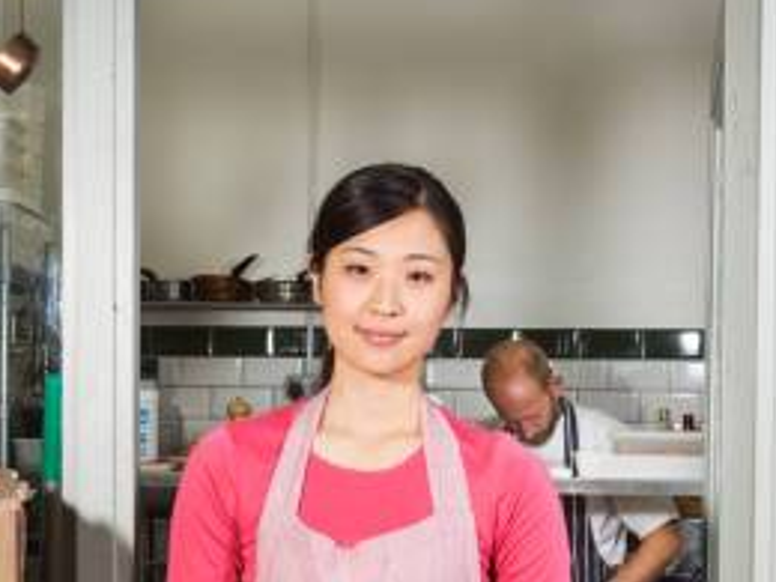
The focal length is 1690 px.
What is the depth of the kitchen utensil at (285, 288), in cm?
479.7
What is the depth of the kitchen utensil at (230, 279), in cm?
475.4
